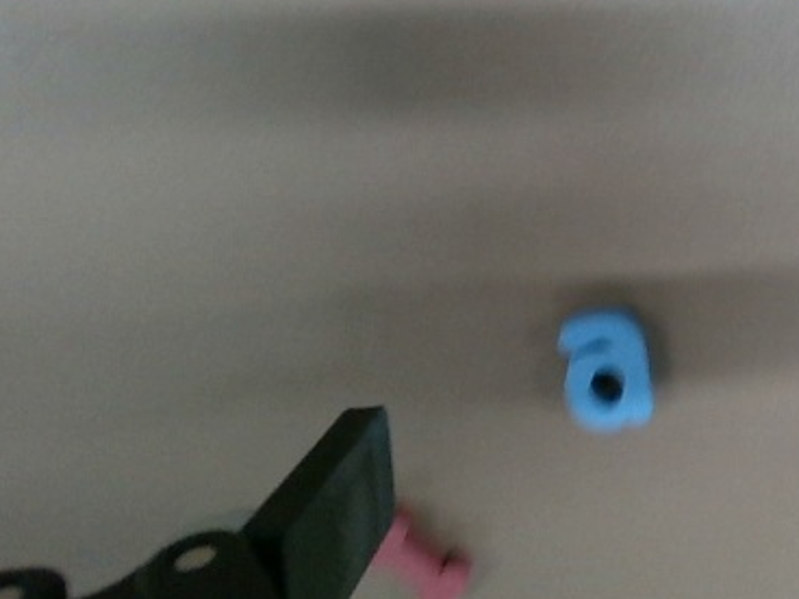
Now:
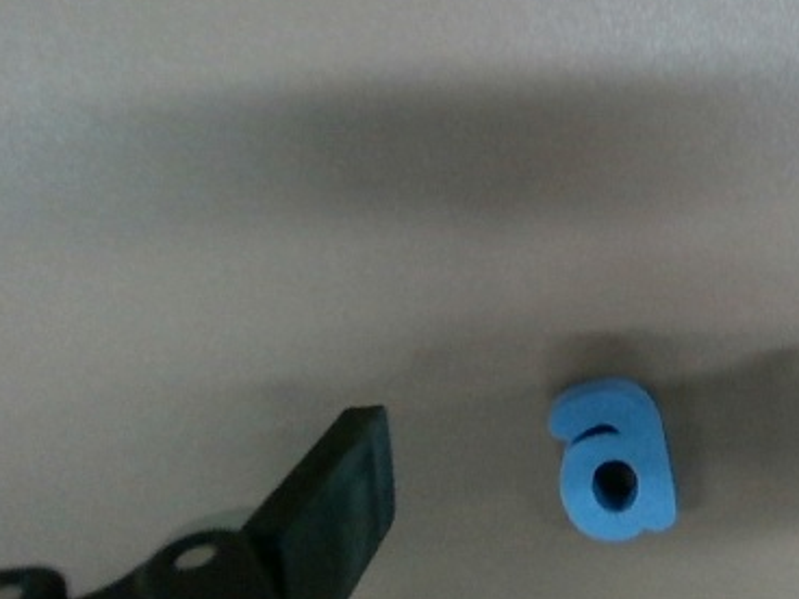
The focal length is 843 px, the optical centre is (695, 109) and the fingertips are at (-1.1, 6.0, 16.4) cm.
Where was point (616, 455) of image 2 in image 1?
[607, 368]
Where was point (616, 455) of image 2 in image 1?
[607, 368]
